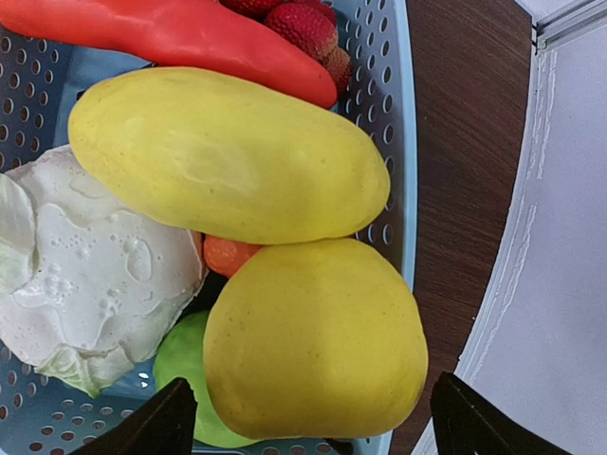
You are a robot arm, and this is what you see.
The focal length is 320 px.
- Please report the left/right offset of the red pepper at (199, 33) from the gripper.
- Left 0.040m
- alignment move for the yellow fruit at (317, 353)?
- Right 0.001m, up 0.025m
- Is the gripper to the left of the light-blue basket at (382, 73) in the image?
- Yep
- What forward distance along the tool axis separates the fingertips from the red pepper at (199, 33)?
- 0.052m
